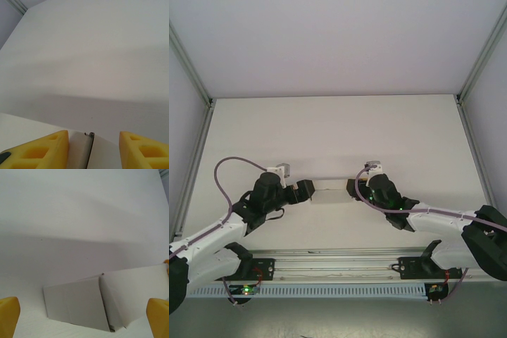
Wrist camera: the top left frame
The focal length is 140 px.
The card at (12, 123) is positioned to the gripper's left.
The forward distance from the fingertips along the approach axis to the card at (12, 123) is 3.1 centimetres.
